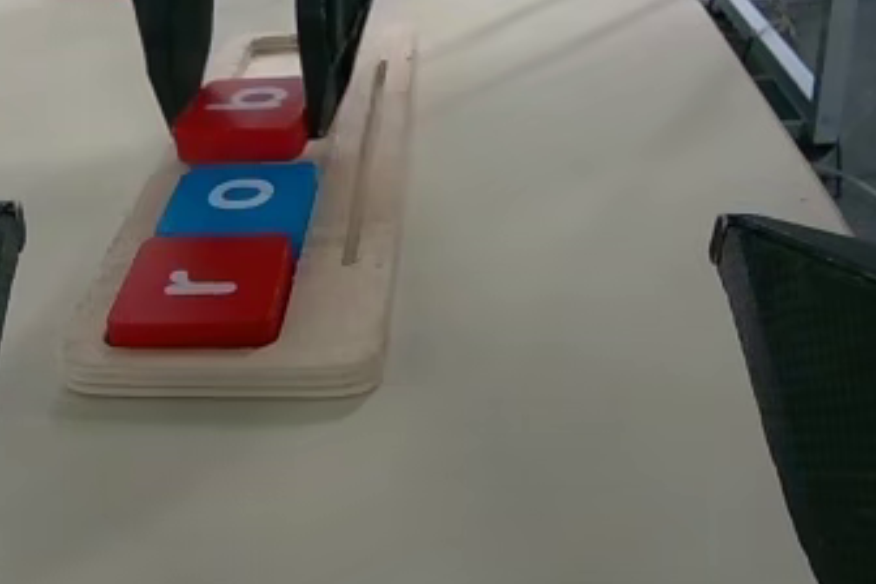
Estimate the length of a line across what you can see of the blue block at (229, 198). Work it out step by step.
Real size ≈ 3.0 cm
Edge pixels: (174, 192), (312, 208)
Size in the image = √((312 − 174)² + (208 − 192)²) = 139 px
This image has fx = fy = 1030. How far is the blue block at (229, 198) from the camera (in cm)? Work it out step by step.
Distance from the camera = focal length × real size / size in the image = 1030 × 3.0 / 139 = 22.2 cm
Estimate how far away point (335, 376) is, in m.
0.173
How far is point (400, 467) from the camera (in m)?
0.158
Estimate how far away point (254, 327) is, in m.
0.178
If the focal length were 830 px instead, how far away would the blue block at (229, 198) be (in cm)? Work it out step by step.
Distance from the camera = focal length × real size / size in the image = 830 × 3.0 / 139 = 17.9 cm
